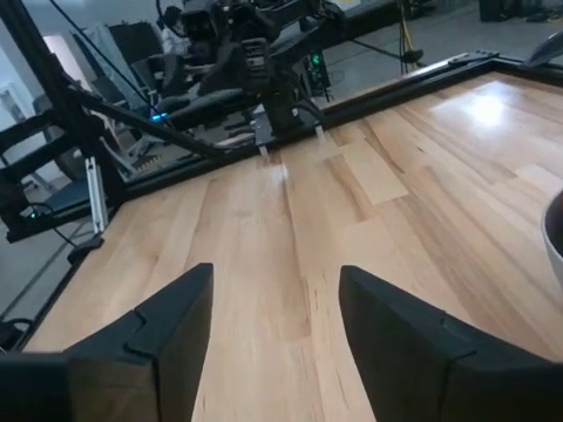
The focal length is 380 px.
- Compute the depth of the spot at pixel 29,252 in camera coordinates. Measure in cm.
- 65.3 cm
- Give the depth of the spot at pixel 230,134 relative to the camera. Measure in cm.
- 81.3 cm
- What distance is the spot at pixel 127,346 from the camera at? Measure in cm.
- 5.9 cm
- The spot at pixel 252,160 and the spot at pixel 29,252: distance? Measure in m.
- 0.441 m
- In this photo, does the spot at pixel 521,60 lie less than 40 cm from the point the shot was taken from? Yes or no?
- no
